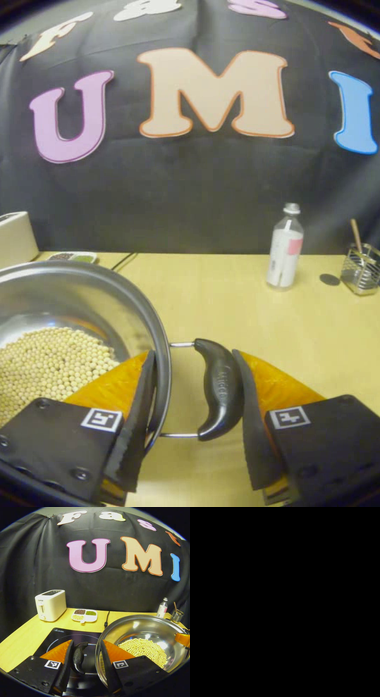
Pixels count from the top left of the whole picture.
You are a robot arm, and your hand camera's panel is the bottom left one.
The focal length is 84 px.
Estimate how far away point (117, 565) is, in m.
0.454
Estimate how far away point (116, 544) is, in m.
0.391
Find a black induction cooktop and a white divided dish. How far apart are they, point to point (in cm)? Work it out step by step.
Black induction cooktop: at (66, 639), depth ≈ 25.9 cm
White divided dish: at (84, 615), depth ≈ 49.4 cm
Gap in the image plane ≈ 8.2 cm
Depth gap = 49.4 - 25.9 = 23.5 cm
Straight-line distance = √(gap in the image plane² + depth gap²) = √(8.2² + 23.5²) = 24.9 cm
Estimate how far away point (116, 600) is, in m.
0.555
